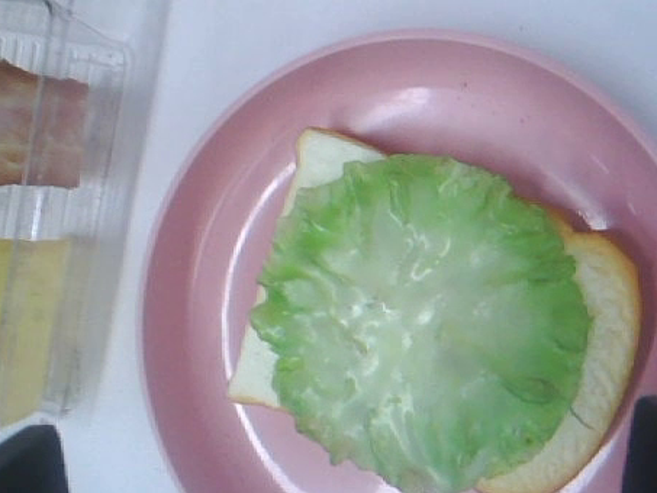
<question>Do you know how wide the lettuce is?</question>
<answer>112 millimetres.</answer>
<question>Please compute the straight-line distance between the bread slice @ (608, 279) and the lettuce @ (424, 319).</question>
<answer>58 millimetres.</answer>
